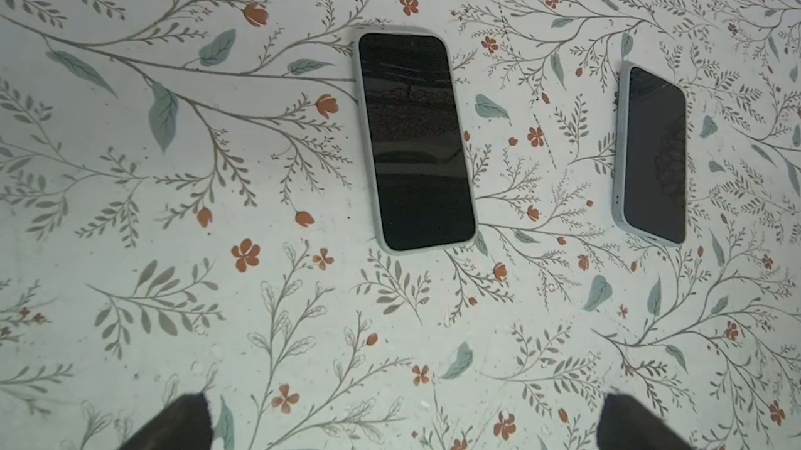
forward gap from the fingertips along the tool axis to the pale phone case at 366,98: 22.0cm
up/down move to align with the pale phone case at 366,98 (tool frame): up 0.4cm
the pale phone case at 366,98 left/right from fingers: left 2.3cm
